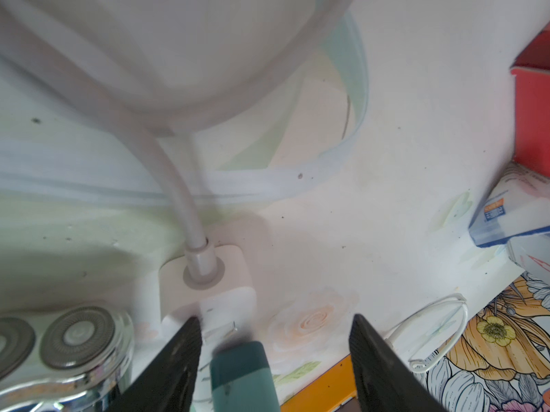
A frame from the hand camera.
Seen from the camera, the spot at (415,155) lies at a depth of fourteen centimetres.
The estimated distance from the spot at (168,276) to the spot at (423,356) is sixty-seven centimetres.
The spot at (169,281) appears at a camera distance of ten centimetres.
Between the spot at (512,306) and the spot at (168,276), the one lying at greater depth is the spot at (512,306).
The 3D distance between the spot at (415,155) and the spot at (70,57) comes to sixteen centimetres.
